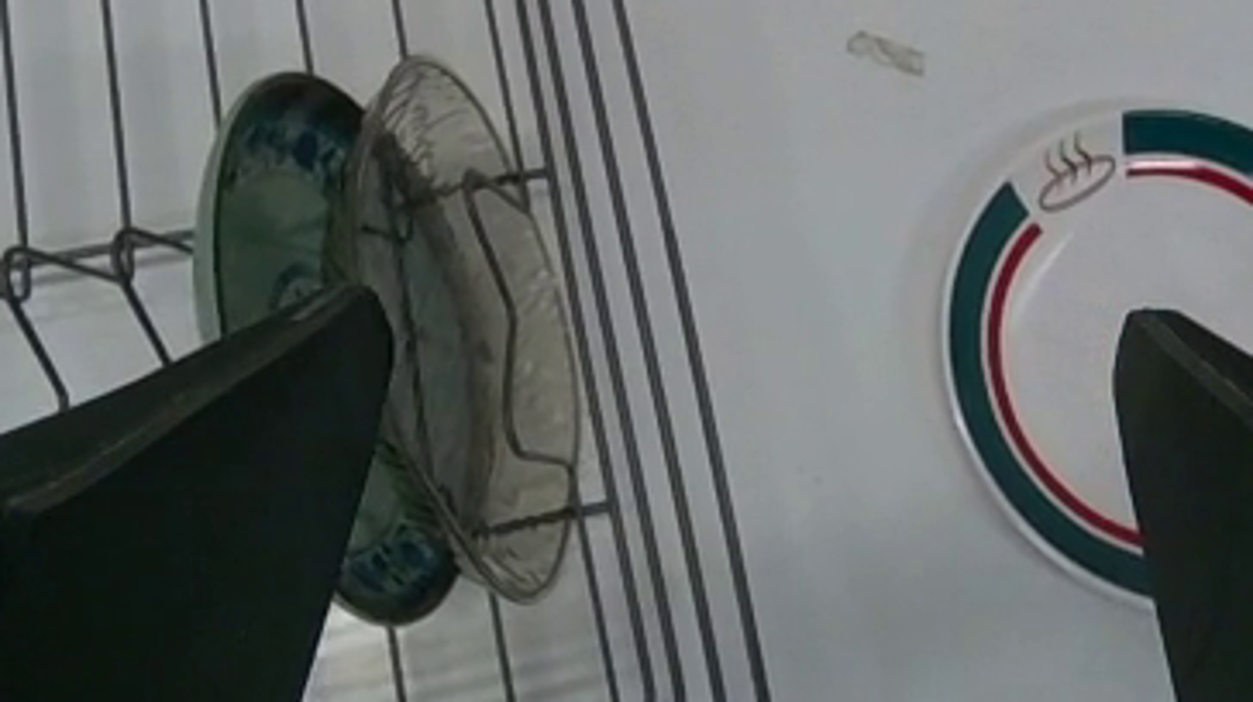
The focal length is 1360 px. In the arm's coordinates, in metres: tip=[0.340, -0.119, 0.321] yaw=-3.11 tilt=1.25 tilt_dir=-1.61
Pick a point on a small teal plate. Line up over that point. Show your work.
Small teal plate: at (287, 201)
Where the gripper would land: (593, 553)
Gap right in the image: about -0.090 m
Gap up in the image: about 0.077 m
Image right, in the arm's axes = (cos(yaw), sin(yaw)) = (cos(-3.11), sin(-3.11)) = (-1.000, -0.032)
Image up, in the arm's axes = (-sin(yaw), cos(yaw)) = (0.032, -1.000)
Move = gap right * image right + gap up * image up = -0.090 * (-1.000, -0.032) + 0.077 * (0.032, -1.000) = (0.092, -0.074) m
New position = tip + move = (0.340, -0.119) + (0.092, -0.074) = (0.432, -0.193) m
Distance to move = sqrt(0.092^2 + (-0.074)^2) = 0.118 m
Lined up before the move (within 0.02 m)? 0.118 >= 0.02, so no
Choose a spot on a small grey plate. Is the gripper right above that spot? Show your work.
Small grey plate: at (473, 318)
Where the gripper would land: (593, 553)
Gap right in the image: about -0.044 m
Gap up in the image: about 0.070 m
Image right, in the arm's axes = (cos(yaw), sin(yaw)) = (cos(-3.11), sin(-3.11)) = (-1.000, -0.032)
Image up, in the arm's axes = (-sin(yaw), cos(yaw)) = (0.032, -1.000)
Move = gap right * image right + gap up * image up = -0.044 * (-1.000, -0.032) + 0.070 * (0.032, -1.000) = (0.046, -0.069) m
New position = tip + move = (0.340, -0.119) + (0.046, -0.069) = (0.386, -0.188) m
Distance to move = sqrt(0.046^2 + (-0.069)^2) = 0.083 m
Lined up (within 0.02 m)? 0.083 >= 0.02, so no
